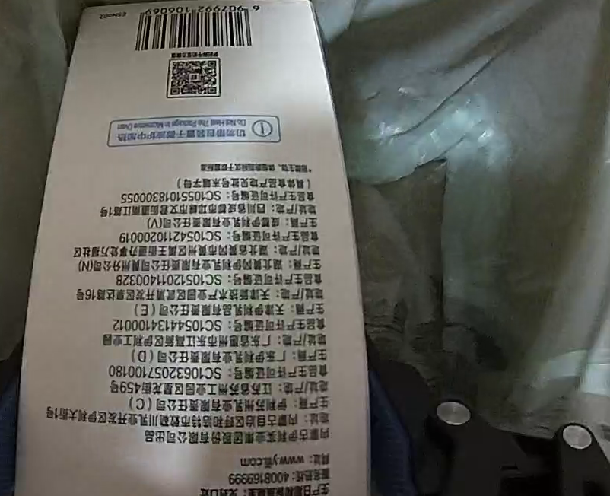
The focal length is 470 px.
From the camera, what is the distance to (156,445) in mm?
73

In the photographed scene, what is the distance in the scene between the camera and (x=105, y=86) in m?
0.089

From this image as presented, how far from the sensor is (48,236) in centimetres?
8.0

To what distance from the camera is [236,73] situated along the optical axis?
0.312 ft

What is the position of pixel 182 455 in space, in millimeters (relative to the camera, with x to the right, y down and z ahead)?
(-19, 36, 74)

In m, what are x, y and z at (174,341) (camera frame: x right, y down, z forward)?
(-0.022, 0.017, 0.080)

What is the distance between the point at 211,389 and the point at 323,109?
60mm

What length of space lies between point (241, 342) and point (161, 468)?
0.088 feet

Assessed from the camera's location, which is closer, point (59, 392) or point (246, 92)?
point (59, 392)

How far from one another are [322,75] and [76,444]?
0.294 feet

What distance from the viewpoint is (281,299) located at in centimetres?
8.5

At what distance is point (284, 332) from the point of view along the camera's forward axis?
8.4 centimetres

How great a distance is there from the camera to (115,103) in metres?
0.089

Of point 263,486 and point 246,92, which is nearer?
point 263,486

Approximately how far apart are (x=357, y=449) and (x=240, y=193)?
0.174 ft

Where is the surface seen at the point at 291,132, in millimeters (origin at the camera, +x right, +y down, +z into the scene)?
(-2, -23, 94)

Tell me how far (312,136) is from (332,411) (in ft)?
0.176

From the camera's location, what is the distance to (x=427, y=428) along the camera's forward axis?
0.080 metres

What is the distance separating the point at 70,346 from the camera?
0.249 ft

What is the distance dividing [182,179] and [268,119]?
0.073 feet
